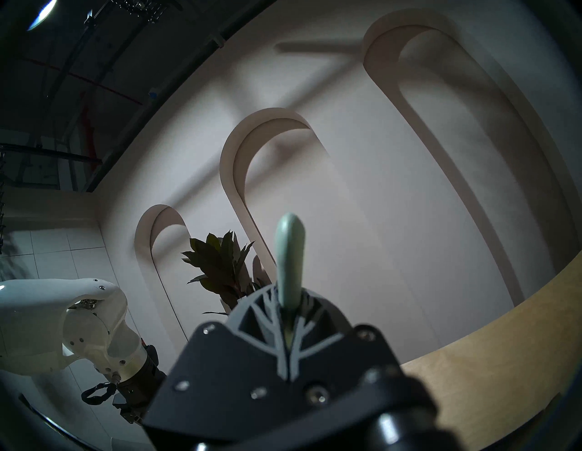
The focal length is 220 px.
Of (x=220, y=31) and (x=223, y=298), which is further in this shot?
(x=220, y=31)

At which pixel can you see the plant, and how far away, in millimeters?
(220,265), 1423 millimeters

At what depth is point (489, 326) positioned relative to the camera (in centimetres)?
35.1

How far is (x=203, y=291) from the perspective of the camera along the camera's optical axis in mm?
2023

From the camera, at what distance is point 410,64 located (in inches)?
54.38

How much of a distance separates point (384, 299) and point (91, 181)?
3.327 m

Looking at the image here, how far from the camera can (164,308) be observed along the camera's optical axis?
2113 millimetres

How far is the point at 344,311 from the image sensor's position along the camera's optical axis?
5.170 ft

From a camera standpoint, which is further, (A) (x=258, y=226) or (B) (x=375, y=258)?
(A) (x=258, y=226)

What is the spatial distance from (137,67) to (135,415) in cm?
348.4

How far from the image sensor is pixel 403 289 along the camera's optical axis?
1424 millimetres

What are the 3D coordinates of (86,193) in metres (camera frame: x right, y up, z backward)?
(-2.447, 0.400, -2.324)

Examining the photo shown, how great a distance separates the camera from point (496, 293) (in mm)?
1065

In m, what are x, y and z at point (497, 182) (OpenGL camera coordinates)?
(1.344, 0.281, -1.198)

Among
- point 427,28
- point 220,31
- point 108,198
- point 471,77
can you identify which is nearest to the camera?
point 471,77

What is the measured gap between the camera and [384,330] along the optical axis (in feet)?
4.824

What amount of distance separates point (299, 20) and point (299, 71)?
1.624ft

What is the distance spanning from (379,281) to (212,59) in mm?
2291
